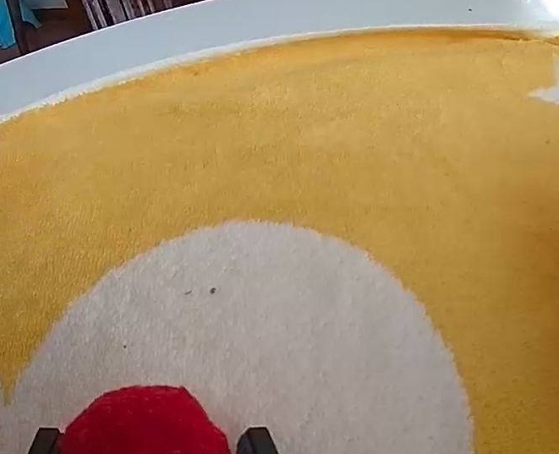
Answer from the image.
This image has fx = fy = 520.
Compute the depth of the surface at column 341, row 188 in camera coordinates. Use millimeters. The depth is 196 mm.
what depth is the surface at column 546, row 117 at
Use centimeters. Approximately 21.5 cm.
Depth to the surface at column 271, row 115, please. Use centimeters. 23.8 cm or so.
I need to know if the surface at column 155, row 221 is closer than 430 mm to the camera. Yes.
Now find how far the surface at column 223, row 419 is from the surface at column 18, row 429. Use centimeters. About 6.3 cm apart.
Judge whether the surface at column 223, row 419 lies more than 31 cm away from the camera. No.
